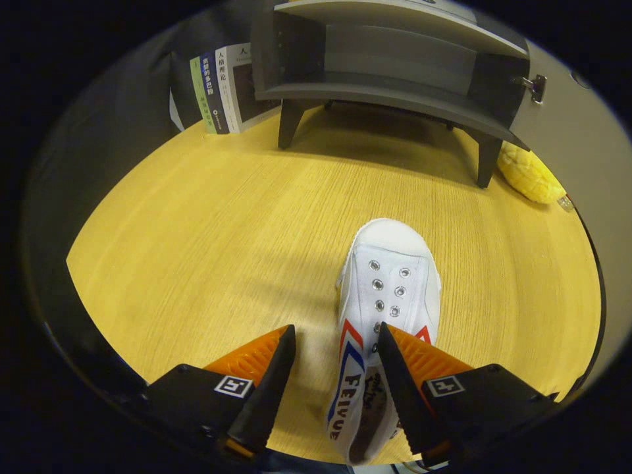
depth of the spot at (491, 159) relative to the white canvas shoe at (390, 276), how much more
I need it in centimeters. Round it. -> Depth difference is 7 cm.
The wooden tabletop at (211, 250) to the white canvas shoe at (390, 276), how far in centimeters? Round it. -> I get 18 cm.
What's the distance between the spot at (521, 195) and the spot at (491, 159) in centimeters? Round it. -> About 13 cm, straight-line.
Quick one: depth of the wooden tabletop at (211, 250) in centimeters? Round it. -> Roughly 21 cm from the viewpoint.
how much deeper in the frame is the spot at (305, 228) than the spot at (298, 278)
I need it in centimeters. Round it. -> It's 3 cm farther away.
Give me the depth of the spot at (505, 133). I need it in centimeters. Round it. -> It's roughly 15 cm from the lens.
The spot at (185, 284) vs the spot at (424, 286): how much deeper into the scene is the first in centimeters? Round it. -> by 5 cm
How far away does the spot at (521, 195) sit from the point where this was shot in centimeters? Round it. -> Approximately 25 cm.
